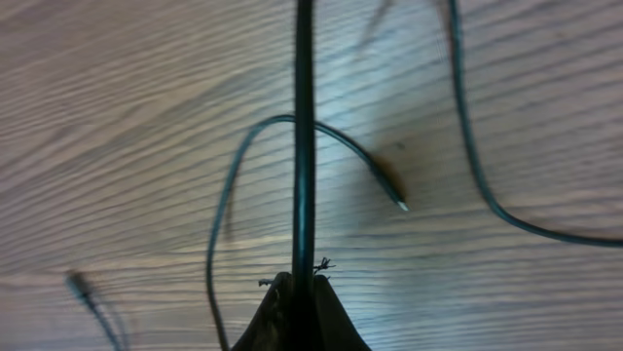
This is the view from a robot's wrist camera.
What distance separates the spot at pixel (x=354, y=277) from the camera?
Approx. 9.0 inches.
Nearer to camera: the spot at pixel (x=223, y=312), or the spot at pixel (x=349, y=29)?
The spot at pixel (x=349, y=29).
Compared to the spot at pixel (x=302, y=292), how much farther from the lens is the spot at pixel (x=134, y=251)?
Approx. 7.5 inches.
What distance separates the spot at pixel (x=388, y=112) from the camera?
Approx. 8.0 inches.
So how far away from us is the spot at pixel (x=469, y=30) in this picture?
Approx. 7.2 inches.
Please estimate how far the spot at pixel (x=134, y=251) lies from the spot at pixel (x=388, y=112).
Approx. 9.3 inches.
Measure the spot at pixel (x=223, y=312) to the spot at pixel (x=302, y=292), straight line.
Approx. 8.4 inches.
